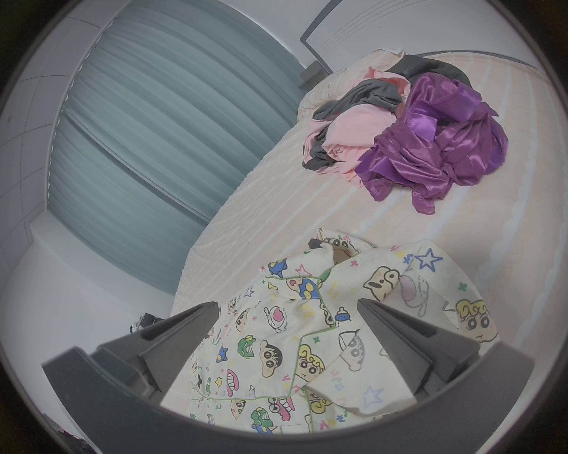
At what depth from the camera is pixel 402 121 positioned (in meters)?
0.141

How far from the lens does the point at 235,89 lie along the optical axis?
0.954m

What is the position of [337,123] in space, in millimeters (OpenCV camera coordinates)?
(101, -194, 244)

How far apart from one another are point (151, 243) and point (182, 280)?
0.951 m

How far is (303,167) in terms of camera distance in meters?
0.461

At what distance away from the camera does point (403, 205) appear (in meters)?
0.175

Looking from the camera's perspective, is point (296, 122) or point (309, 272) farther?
point (296, 122)

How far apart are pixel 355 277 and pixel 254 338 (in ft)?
0.651

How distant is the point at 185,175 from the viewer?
1.225 metres

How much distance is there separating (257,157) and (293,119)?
0.497 metres

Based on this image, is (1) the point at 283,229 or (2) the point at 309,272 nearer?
(2) the point at 309,272

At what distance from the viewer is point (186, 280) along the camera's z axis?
861 mm

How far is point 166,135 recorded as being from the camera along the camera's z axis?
39.23 inches

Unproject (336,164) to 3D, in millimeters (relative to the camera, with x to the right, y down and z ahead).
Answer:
(118, -141, 318)

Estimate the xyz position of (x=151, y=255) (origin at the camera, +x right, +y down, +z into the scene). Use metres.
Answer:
(-1.606, 0.334, 1.483)

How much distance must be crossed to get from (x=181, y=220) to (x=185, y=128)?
901 mm

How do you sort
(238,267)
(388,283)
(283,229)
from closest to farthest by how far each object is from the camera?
(388,283)
(283,229)
(238,267)

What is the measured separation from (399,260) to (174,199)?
5.557 feet

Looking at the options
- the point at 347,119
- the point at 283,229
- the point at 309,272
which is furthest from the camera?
the point at 283,229

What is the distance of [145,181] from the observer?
3.668 feet

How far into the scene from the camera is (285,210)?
0.395 meters

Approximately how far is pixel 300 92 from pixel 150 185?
5.527 feet

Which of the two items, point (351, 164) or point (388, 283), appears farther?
point (351, 164)
